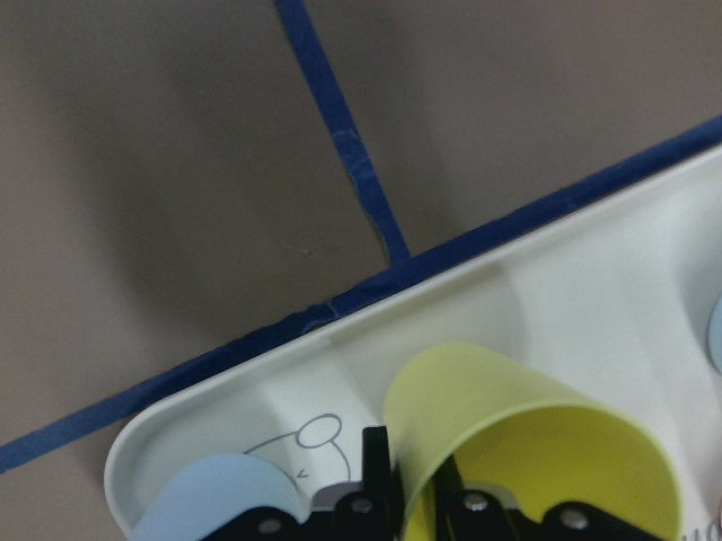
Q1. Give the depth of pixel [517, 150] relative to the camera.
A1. 20 cm

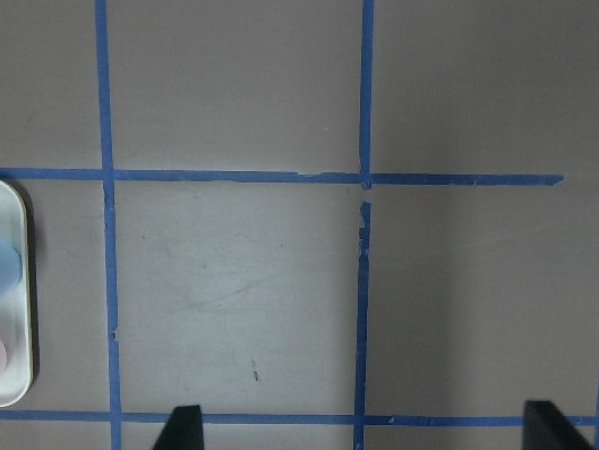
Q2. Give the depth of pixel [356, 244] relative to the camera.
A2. 50 cm

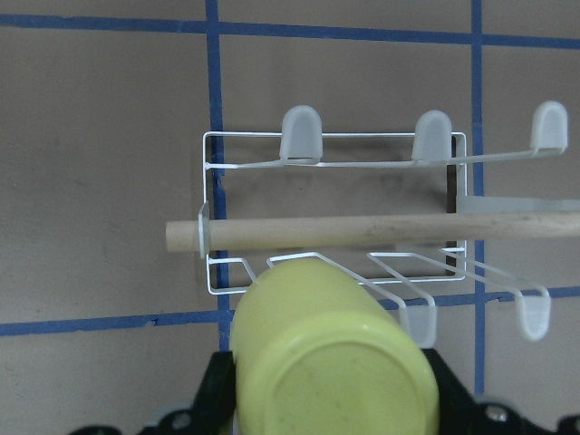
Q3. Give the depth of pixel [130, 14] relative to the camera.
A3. 33 cm

